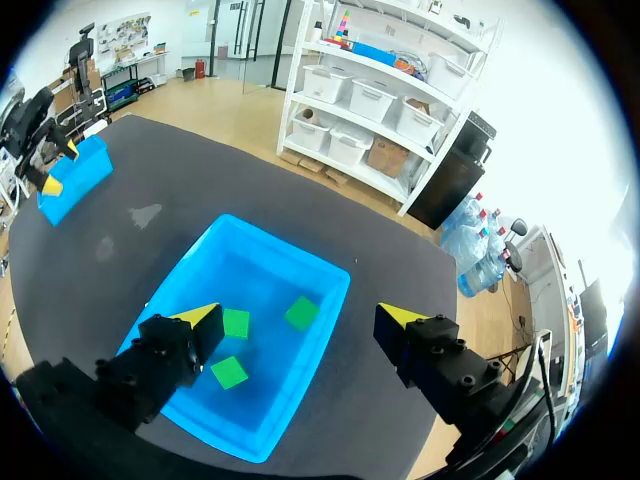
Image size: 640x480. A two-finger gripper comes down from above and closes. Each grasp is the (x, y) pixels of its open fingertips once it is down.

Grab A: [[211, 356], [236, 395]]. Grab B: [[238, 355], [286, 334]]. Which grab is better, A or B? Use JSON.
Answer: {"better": "A", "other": "finger_hits_object"}

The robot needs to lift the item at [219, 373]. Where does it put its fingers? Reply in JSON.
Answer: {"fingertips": [[213, 380], [251, 361]]}

